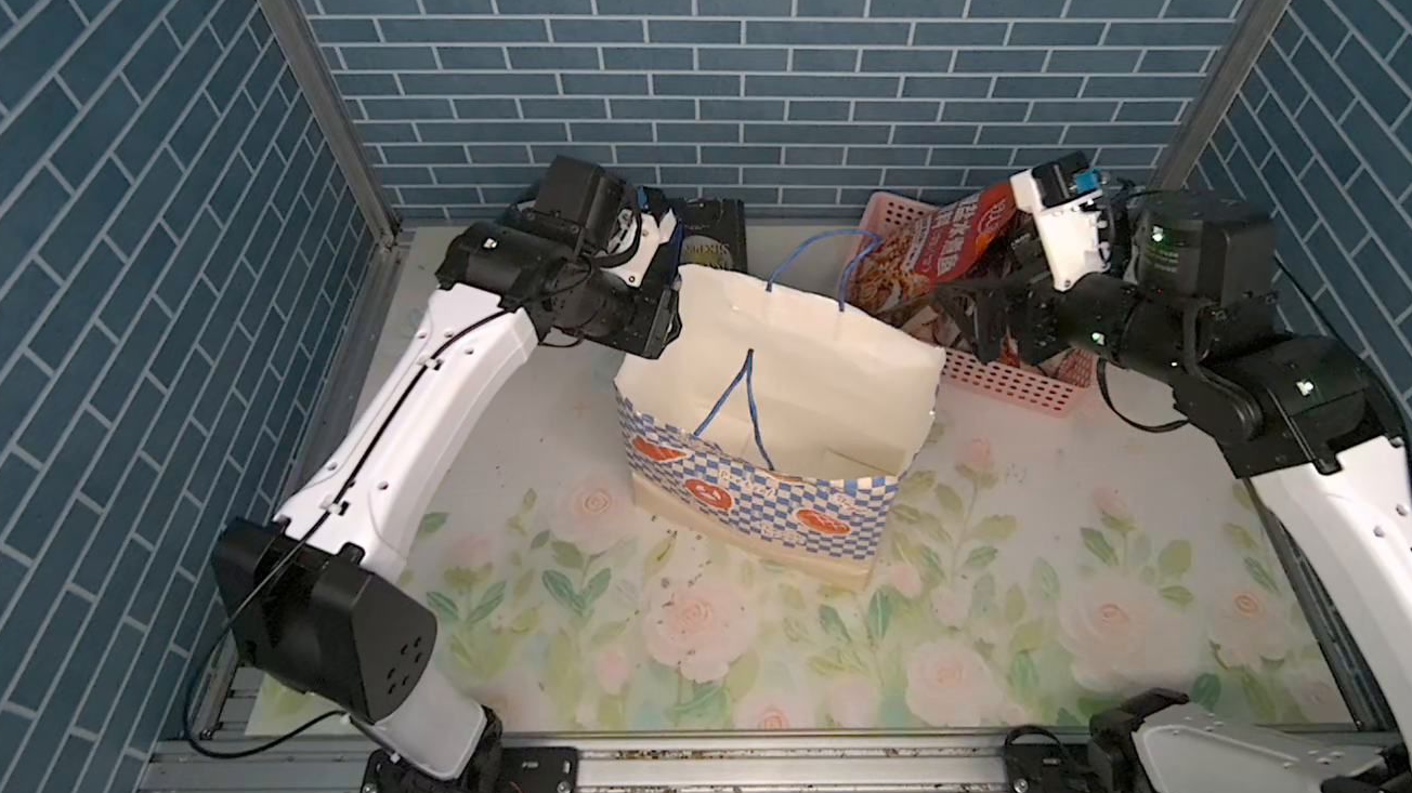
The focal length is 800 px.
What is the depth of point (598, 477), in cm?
96.4
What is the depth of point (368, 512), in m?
0.44
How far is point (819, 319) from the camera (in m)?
0.79
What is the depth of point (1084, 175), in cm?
54.6
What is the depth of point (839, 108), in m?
1.12
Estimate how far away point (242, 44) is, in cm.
91.5
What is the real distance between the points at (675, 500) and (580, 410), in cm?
21.9
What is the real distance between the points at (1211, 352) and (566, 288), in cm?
41.4
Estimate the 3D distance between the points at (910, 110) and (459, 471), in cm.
76.5
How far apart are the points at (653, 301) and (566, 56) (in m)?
0.50
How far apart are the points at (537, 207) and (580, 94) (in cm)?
54.6
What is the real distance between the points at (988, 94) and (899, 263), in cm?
27.0
